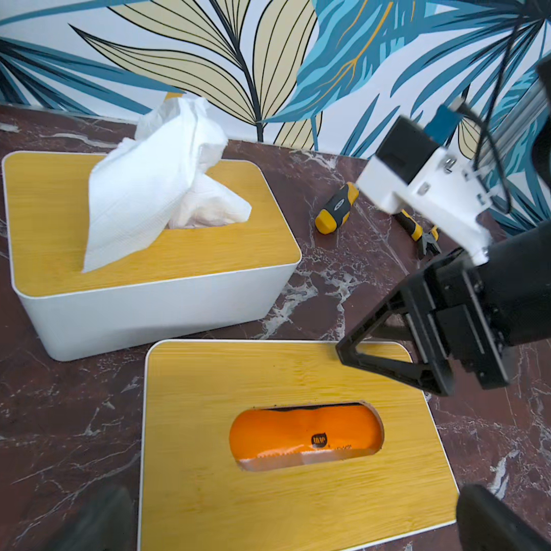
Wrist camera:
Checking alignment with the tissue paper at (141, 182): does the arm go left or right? left
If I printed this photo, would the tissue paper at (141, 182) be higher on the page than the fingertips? yes
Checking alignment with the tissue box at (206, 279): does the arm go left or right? left
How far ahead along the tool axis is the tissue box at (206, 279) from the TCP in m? 0.185 metres
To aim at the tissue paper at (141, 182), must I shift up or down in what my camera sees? up
